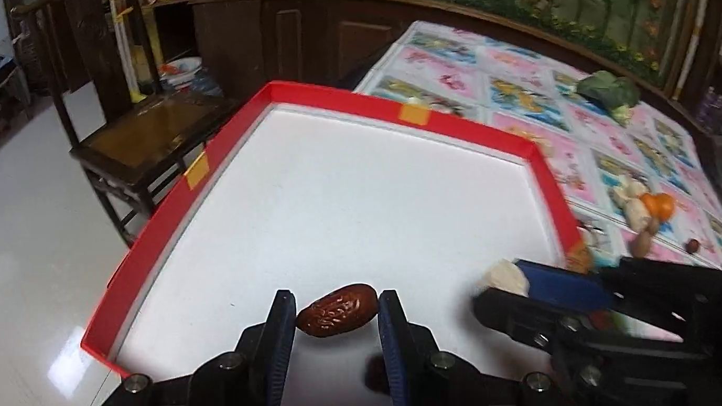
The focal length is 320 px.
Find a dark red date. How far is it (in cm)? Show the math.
Position in the image: (337, 316)
Opposite edges: (300, 330), (376, 295)
Apparent size = √((376 − 300)² + (330 − 295)²) = 84 px
Physical size ≈ 3.3 cm
Depth = focal length × physical size / apparent size = 320 × 3.3 / 84 = 12.6 cm
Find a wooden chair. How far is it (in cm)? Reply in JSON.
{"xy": [140, 133], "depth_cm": 77.2}
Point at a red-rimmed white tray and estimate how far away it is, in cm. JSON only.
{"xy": [392, 112], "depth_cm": 27.1}
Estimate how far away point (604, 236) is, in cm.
21.5
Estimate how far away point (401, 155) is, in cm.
25.3
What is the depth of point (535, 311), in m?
0.101
